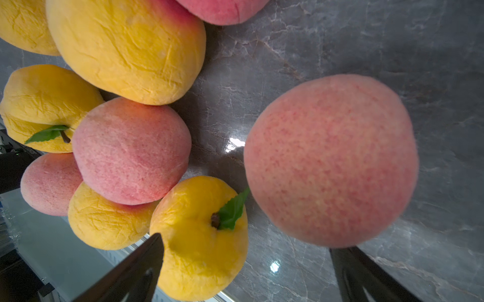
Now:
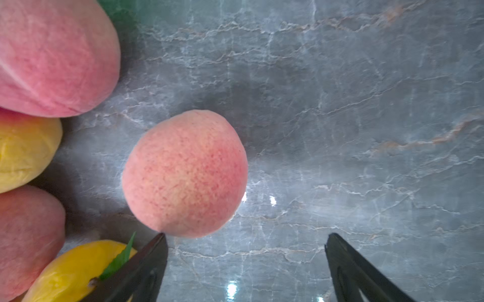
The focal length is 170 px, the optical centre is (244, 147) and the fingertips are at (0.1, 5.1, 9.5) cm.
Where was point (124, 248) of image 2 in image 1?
[236, 194]
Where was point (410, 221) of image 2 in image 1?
out of view
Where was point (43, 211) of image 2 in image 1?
[180, 132]
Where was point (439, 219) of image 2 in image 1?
out of view
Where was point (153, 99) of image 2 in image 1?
[306, 21]
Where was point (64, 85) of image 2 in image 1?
out of view
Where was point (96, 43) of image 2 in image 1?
out of view
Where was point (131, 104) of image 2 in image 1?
[276, 28]
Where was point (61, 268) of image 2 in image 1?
[189, 191]
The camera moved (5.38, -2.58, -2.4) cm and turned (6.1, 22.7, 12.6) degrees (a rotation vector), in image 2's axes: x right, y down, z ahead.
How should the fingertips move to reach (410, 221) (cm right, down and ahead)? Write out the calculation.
Same point in image 1: out of view, so can't triangulate
Depth ≈ 17.1 cm
Right of the camera ≈ 16.7 cm
Down from the camera ≈ 7.0 cm
From the fingertips = (right, down, depth) − fingertips = (16.7, 7.0, 17.1) − (0.1, 5.1, 9.5) = (16.6, 1.9, 7.6) cm
Would closing now pinch that exact spot? no
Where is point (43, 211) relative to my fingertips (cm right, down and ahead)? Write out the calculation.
Same point in image 1: (180, 132)
Lens distortion: small
With the camera's turn undone = (180, 132) rotated by (-6.1, -22.7, -12.6) degrees = (84, 176)
Shift in x = 84 − 43 = 41 px
Pixels from centre = 84 − 244 = -160 px
Depth = (focal length × move right − pixels from centre × move ahead) / shift = (170 × 5.38 − (-160) × (-2.4)) / 41 = (914.6 − 384) / 41 = 530.6 / 41 = 12.9 cm
Right of the camera ≈ -15.4 cm
Down from the camera ≈ 4.5 cm
From the fingertips = (right, down, depth) − fingertips = (-15.4, 4.5, 12.9) − (0.1, 5.1, 9.5) = (-15.5, -0.6, 3.4) cm
Would closing now pinch that exact spot? no
